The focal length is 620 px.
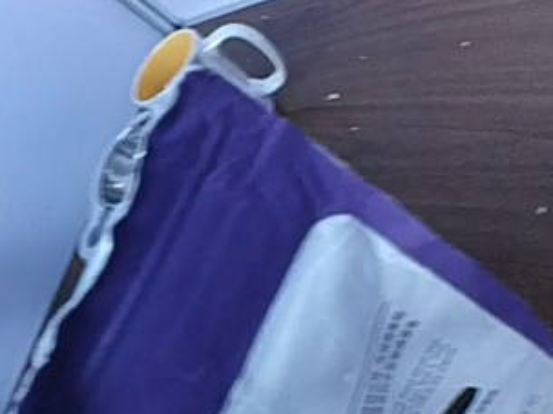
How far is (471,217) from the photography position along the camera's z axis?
41.9 cm

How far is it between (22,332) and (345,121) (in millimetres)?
523

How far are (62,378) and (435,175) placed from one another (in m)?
0.391

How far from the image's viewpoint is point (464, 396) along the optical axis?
16.4 cm

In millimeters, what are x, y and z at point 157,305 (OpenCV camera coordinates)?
(-21, 18, 110)

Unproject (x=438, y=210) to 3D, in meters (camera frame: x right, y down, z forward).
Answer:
(0.118, 0.002, 0.442)

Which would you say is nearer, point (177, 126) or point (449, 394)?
point (177, 126)

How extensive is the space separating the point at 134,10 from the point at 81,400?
0.881 metres

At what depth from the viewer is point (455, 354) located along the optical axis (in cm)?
15.9

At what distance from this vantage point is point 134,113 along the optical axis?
0.908 meters

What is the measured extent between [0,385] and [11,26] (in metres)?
0.496

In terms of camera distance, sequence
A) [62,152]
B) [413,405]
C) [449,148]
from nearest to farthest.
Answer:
1. [413,405]
2. [449,148]
3. [62,152]

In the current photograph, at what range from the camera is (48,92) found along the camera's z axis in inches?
31.88

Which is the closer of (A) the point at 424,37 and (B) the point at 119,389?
(B) the point at 119,389

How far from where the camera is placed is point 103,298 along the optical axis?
0.106 meters

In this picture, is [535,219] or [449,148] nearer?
[535,219]

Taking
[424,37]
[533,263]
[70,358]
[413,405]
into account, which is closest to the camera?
[70,358]

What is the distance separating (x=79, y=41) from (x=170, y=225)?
0.819 m

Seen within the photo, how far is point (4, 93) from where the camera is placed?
0.764 metres

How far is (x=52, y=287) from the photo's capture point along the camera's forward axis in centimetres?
80.9

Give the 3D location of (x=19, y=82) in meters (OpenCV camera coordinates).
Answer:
(-0.343, -0.174, 0.779)

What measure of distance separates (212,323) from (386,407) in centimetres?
5.7

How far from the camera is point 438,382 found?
6.18 inches
